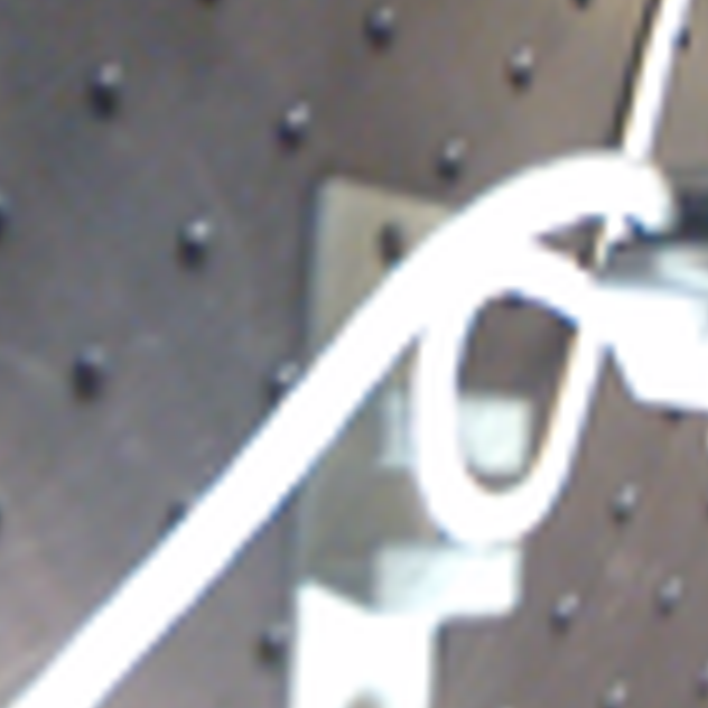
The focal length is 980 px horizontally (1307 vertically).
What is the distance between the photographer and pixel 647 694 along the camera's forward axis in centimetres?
22.9

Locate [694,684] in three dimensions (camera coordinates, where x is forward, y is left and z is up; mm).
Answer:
(238, -87, -65)

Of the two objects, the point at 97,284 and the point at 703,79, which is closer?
the point at 97,284

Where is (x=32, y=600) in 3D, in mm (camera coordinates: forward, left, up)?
(155, 53, -31)

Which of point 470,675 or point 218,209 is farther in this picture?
point 470,675

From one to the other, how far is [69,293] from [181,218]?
2.2 centimetres

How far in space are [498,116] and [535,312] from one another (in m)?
0.033

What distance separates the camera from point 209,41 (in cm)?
17.0

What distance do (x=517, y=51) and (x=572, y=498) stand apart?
7.6cm

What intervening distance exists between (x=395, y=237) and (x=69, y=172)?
0.209 ft

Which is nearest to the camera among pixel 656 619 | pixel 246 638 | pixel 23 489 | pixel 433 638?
pixel 23 489

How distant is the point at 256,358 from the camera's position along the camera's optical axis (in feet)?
0.575

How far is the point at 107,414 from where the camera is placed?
161 mm

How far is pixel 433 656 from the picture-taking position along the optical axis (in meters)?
0.195

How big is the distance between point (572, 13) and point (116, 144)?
109 mm

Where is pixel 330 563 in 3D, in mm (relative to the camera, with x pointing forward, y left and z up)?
(173, 4, -28)

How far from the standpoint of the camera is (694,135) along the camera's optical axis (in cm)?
23.6

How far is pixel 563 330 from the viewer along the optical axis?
0.694 feet

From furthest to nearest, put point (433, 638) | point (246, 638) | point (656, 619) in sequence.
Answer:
1. point (656, 619)
2. point (433, 638)
3. point (246, 638)

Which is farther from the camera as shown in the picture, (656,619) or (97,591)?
(656,619)

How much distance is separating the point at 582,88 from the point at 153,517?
0.120 m

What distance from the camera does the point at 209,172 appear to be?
17.0 cm

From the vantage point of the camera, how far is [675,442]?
23.2 cm
